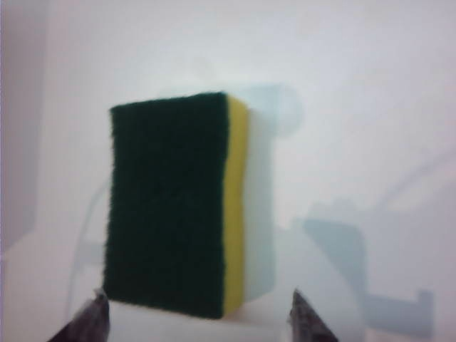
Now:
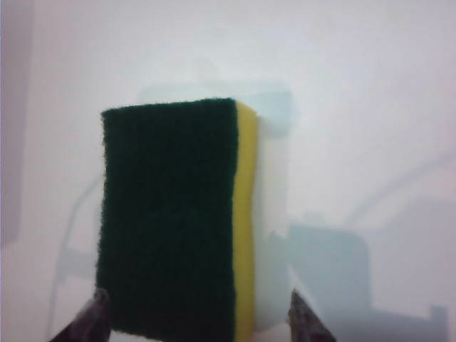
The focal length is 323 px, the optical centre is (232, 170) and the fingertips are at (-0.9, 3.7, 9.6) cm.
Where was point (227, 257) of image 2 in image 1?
[217, 233]
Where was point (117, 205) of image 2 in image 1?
[124, 192]
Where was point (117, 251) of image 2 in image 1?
[125, 233]
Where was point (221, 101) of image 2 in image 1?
[214, 95]
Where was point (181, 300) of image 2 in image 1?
[178, 274]
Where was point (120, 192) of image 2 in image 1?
[126, 179]
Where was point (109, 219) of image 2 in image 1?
[116, 204]
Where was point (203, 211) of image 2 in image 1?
[198, 194]
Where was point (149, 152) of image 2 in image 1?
[152, 143]
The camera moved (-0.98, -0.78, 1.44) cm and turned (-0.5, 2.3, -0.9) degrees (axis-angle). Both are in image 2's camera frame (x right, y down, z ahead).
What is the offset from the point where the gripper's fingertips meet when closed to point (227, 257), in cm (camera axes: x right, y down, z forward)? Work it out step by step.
Same point in image 1: (217, 233)
Lens distortion: small
Corrected for the turn = (217, 233) rotated by (0.5, -2.3, 0.9) degrees = (203, 230)
Shift in y = 230 - 257 = -27 px
Pixels from centre = 230 - 170 = 60 px
Depth = (focal length * move down - pixels from centre * move ahead) / shift = (323 * (-0.78) - 60 * 1.44) / (-27) = (-251.94 - 86.4) / (-27) = -338.34 / (-27) = 12.5 cm
Right of the camera = (x - centre x) * depth / focal length = (227 - 232) * 12.5 / 323 = -0.2 cm
Down from the camera = (y - centre y) * depth / focal length = (257 - 170) * 12.5 / 323 = 3.4 cm
From the fingertips = (right, down, depth) - fingertips = (-0.2, 3.4, 12.5) - (-0.9, 3.7, 9.6) = (0.7, -0.3, 2.9) cm
Would the fingertips close on that exact spot? no
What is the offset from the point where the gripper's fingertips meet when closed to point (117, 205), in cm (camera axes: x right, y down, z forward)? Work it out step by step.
Same point in image 1: (124, 192)
Lens distortion: small
Corrected for the turn = (124, 192) rotated by (0.5, -2.3, 0.9) degrees = (109, 188)
Shift in y = 188 - 205 = -17 px
Pixels from centre = 188 - 170 = 18 px
Depth = (focal length * move down - pixels from centre * move ahead) / shift = (323 * (-0.78) - 18 * 1.44) / (-17) = (-251.94 - 25.92) / (-17) = -277.86 / (-17) = 16.3 cm
Right of the camera = (x - centre x) * depth / focal length = (117 - 232) * 16.3 / 323 = -5.8 cm
Down from the camera = (y - centre y) * depth / focal length = (205 - 170) * 16.3 / 323 = 1.8 cm
From the fingertips = (right, down, depth) - fingertips = (-5.8, 1.8, 16.3) - (-0.9, 3.7, 9.6) = (-4.9, -1.9, 6.7) cm
Would the fingertips close on that exact spot? no
